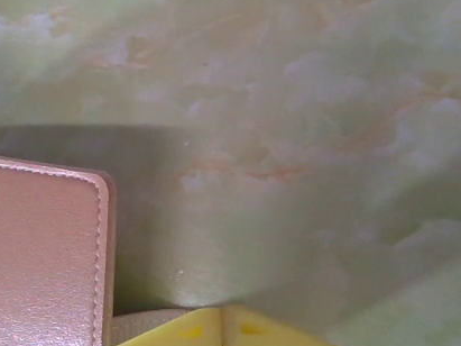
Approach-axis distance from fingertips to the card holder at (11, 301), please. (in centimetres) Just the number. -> 2.6
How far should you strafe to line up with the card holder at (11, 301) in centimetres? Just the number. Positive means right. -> -5.9
